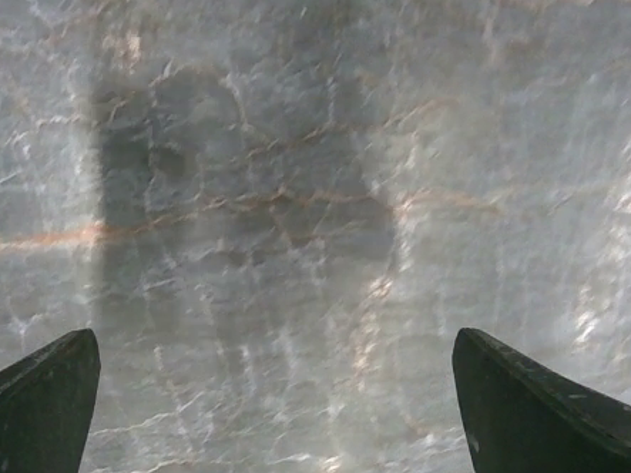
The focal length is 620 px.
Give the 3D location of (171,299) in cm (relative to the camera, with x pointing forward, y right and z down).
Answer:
(18.0, -4.3, 1.9)

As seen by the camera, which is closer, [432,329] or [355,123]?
[355,123]

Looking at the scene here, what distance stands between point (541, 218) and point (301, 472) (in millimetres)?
113

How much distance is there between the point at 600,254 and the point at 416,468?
93mm

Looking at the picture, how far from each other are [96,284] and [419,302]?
3.81 inches

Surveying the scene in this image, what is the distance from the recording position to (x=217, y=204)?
0.173m

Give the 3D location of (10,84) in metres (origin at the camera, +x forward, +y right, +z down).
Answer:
(0.156, -0.079, -0.039)

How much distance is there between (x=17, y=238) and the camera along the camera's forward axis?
0.555ft

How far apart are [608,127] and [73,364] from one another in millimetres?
154

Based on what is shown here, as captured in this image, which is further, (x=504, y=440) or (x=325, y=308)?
(x=325, y=308)

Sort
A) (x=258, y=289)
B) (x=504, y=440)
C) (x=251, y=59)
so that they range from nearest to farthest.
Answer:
(x=504, y=440)
(x=251, y=59)
(x=258, y=289)

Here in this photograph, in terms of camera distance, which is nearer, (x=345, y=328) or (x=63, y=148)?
(x=63, y=148)

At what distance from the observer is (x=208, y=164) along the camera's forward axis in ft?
0.554

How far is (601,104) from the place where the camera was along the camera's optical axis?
176mm

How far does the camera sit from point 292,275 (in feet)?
0.597

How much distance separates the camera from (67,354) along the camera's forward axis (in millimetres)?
125

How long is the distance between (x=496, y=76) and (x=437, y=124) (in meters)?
0.019

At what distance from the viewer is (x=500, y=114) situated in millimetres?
173

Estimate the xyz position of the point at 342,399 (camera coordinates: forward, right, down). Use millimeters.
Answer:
(198, 9, 53)

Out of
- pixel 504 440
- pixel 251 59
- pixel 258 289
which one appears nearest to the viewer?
pixel 504 440

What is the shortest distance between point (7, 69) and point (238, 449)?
0.437 ft

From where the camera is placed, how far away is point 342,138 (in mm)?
171

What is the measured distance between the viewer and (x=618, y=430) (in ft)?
0.287
